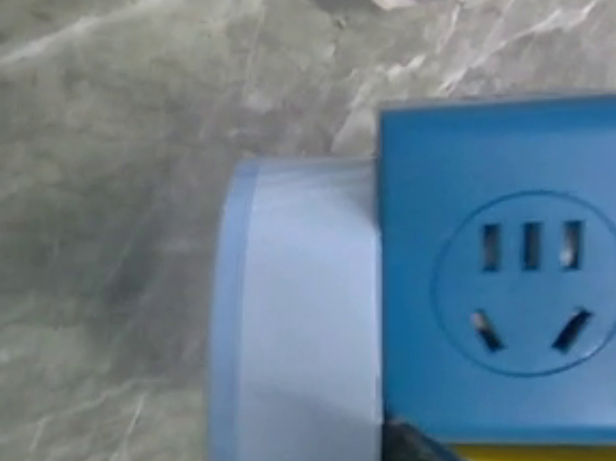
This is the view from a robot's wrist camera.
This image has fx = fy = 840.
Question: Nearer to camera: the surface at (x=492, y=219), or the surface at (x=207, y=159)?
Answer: The surface at (x=492, y=219).

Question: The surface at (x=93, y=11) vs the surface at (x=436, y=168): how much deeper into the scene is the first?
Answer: 47 millimetres.

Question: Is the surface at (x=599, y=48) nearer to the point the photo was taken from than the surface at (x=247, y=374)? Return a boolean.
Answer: False

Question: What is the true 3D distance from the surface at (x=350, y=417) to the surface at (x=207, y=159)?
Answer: 110 millimetres.

